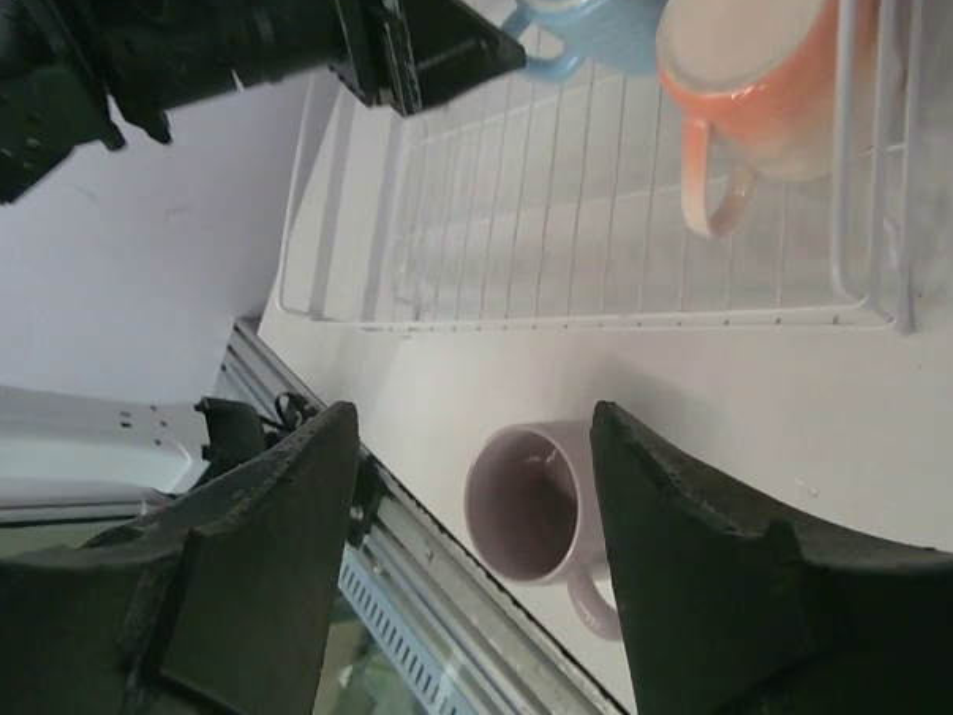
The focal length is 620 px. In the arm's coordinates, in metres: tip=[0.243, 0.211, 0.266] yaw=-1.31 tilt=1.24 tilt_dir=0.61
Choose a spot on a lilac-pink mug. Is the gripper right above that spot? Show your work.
Lilac-pink mug: at (533, 521)
Spot straight below the gripper: (814, 433)
Gap right in the image ≈ -0.168 m
Gap up in the image ≈ -0.053 m
Image right, in the arm's axes = (cos(yaw), sin(yaw)) = (cos(-1.31), sin(-1.31)) = (0.258, -0.966)
Image up, in the arm's axes = (-sin(yaw), cos(yaw)) = (0.966, 0.258)
Move = gap right · image right + gap up · image up = -0.168 · (0.258, -0.966) + (-0.053) · (0.966, 0.258) = (-0.095, 0.149) m
Target = tip + move = (0.243, 0.211) + (-0.095, 0.149) = (0.148, 0.360) m
Distance to move = √((-0.095)² + 0.149²) = 0.177 m
Lined up (within 0.02 m)? 0.177 ≥ 0.02, so no
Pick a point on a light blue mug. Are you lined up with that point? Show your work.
Light blue mug: at (599, 3)
Spot straight below the gripper: (814, 433)
Gap right in the image ≈ -0.044 m
Gap up in the image ≈ 0.216 m
Image right, in the arm's axes = (cos(yaw), sin(yaw)) = (cos(-1.31), sin(-1.31)) = (0.258, -0.966)
Image up, in the arm's axes = (-sin(yaw), cos(yaw)) = (0.966, 0.258)
Move = gap right · image right + gap up · image up = -0.044 · (0.258, -0.966) + 0.216 · (0.966, 0.258) = (0.197, 0.098) m
Target = tip + move = (0.243, 0.211) + (0.197, 0.098) = (0.440, 0.309) m
Distance to move = √(0.197² + 0.098²) = 0.220 m
Lined up (within 0.02 m)? 0.220 ≥ 0.02, so no
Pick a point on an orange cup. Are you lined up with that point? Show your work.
Orange cup: at (748, 30)
Spot straight below the gripper: (814, 433)
Gap right in the image ≈ 0.029 m (measured in the arm's xy plane; from this camera angle, the point appears left of the landing spot)
Gap up in the image ≈ 0.157 m
Image right, in the arm's axes = (cos(yaw), sin(yaw)) = (cos(-1.31), sin(-1.31)) = (0.258, -0.966)
Image up, in the arm's axes = (-sin(yaw), cos(yaw)) = (0.966, 0.258)
Move = gap right · image right + gap up · image up = 0.029 · (0.258, -0.966) + 0.157 · (0.966, 0.258) = (0.159, 0.012) m
Target = tip + move = (0.243, 0.211) + (0.159, 0.012) = (0.402, 0.223) m
Distance to move = √(0.159² + 0.012²) = 0.159 m
Lined up (within 0.02 m)? 0.159 ≥ 0.02, so no
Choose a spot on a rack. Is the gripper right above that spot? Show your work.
Rack: at (519, 208)
Spot straight below the gripper: (814, 433)
Gap right in the image ≈ -0.204 m
Gap up in the image ≈ 0.188 m
Image right, in the arm's axes = (cos(yaw), sin(yaw)) = (cos(-1.31), sin(-1.31)) = (0.258, -0.966)
Image up, in the arm's axes = (-sin(yaw), cos(yaw)) = (0.966, 0.258)
Move = gap right · image right + gap up · image up = -0.204 · (0.258, -0.966) + 0.188 · (0.966, 0.258) = (0.129, 0.246) m
Target = tip + move = (0.243, 0.211) + (0.129, 0.246) = (0.372, 0.457) m
Distance to move = √(0.129² + 0.246²) = 0.278 m
Lined up (within 0.02 m)? 0.278 ≥ 0.02, so no
